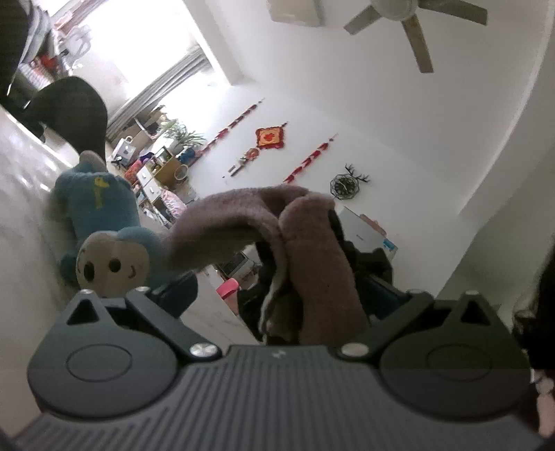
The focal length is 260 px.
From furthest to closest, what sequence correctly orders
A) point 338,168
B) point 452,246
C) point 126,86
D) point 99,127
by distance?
point 126,86 → point 338,168 → point 452,246 → point 99,127

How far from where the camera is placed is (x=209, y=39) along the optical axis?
3390 millimetres

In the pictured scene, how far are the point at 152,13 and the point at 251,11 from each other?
2.056 m

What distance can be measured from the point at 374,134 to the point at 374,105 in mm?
418

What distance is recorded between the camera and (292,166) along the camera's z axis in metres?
3.056

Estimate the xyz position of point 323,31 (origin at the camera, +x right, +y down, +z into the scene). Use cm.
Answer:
(48.0, -197.2, 218.4)

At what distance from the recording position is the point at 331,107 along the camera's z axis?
3.154 metres

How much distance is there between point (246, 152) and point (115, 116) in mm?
2693

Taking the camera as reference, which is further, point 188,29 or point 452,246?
point 188,29

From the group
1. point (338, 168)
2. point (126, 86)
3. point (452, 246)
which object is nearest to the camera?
point (452, 246)

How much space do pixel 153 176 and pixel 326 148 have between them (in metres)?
2.242

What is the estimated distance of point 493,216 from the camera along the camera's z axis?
70.22 inches

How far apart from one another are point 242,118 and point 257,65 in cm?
97.3

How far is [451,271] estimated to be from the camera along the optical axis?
2.015m

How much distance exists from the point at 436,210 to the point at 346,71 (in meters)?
1.787

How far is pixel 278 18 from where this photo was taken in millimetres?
2345

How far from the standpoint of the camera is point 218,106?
3.982 m

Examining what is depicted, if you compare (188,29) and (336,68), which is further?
(188,29)

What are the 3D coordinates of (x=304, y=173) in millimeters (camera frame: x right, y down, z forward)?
(307, -506, 2945)

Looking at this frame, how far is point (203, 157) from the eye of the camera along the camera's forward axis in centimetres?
350.8

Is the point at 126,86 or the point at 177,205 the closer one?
the point at 177,205

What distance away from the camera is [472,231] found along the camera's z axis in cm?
209.3

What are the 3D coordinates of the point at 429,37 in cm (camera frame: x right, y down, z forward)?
(119.5, -142.5, 139.5)
